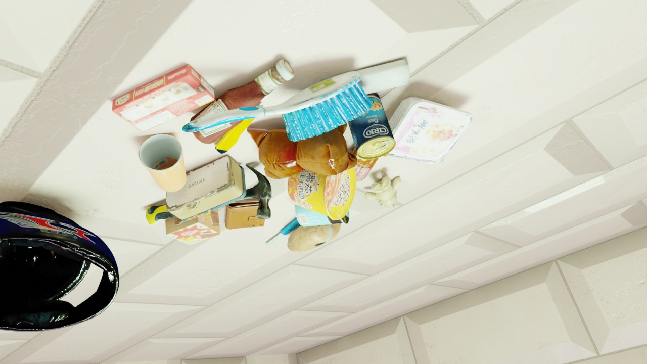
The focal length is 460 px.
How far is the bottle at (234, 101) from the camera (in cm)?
79.5
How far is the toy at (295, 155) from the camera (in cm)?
90.6
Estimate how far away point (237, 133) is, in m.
0.887
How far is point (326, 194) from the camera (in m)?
0.970
